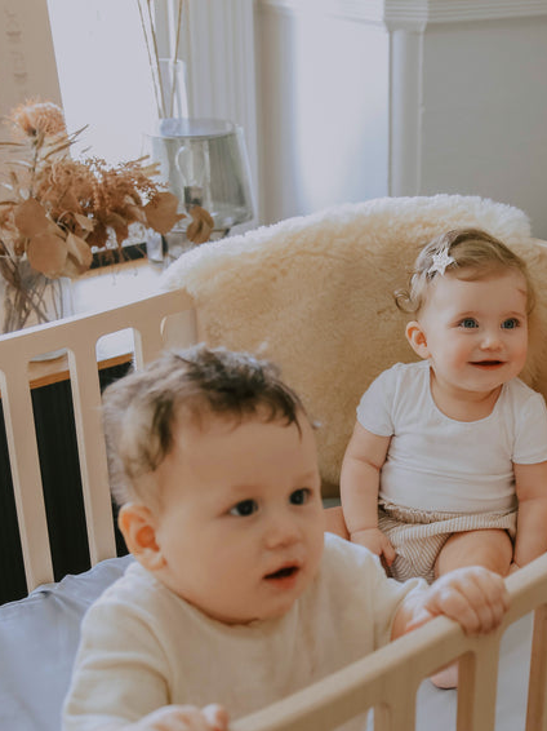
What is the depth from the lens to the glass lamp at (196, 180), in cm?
181.9
